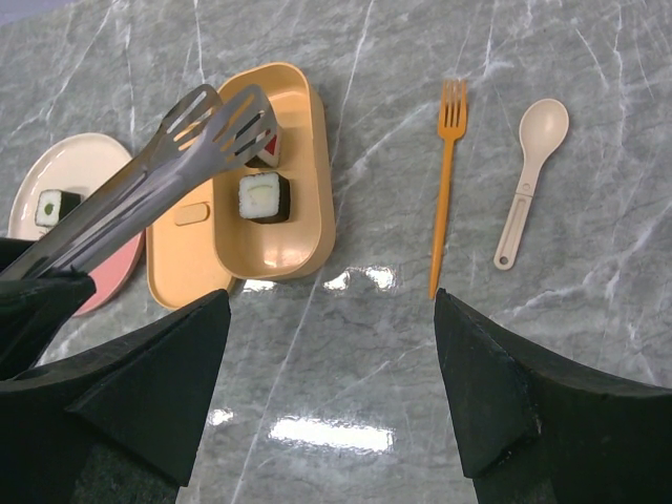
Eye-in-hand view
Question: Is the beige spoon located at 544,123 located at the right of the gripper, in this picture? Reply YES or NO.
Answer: YES.

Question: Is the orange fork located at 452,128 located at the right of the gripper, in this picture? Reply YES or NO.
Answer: YES.

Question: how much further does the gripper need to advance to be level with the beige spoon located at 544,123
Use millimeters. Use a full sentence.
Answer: The remaining forward travel before the fingers are even with the beige spoon located at 544,123 is 192 millimeters.

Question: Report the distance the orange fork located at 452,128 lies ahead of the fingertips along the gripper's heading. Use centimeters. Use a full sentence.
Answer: To be level with the orange fork located at 452,128, the gripper must still advance 21.5 centimeters.

